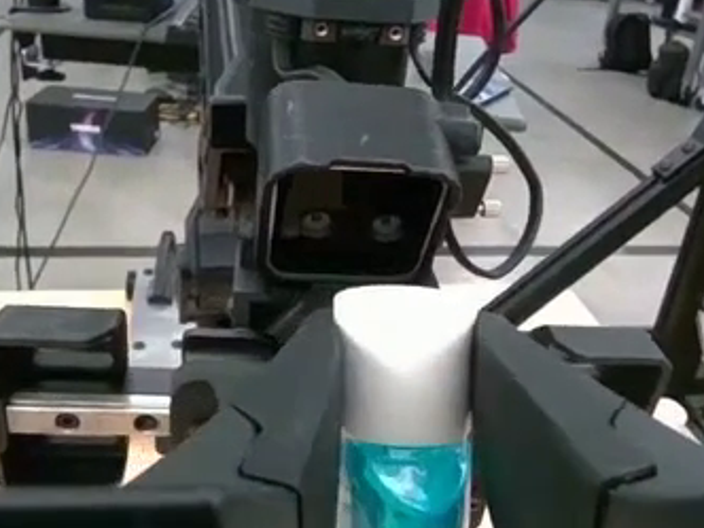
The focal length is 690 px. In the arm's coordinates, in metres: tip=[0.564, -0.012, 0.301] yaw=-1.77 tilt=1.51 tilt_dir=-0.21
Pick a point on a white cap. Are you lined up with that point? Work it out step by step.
White cap: at (406, 367)
Spot straight below the gripper: (397, 340)
Offset right in the image ≈ 0.000 m
Offset up in the image ≈ -0.014 m
Image right, in the arm's axes = (cos(yaw), sin(yaw)) = (cos(-1.77), sin(-1.77)) = (-0.198, -0.980)
Image up, in the arm's axes = (-sin(yaw), cos(yaw)) = (0.980, -0.198)
Move = offset right × image right + offset up × image up = 0.000 × (-0.198, -0.980) + (-0.014) × (0.980, -0.198) = (-0.014, 0.003) m
Goal = tip + move = (0.564, -0.012) + (-0.014, 0.003) = (0.550, -0.009) m
Distance to move = √((-0.014)² + 0.003²) = 0.014 m
Lined up (within 0.02 m)? 0.014 < 0.02, so yes
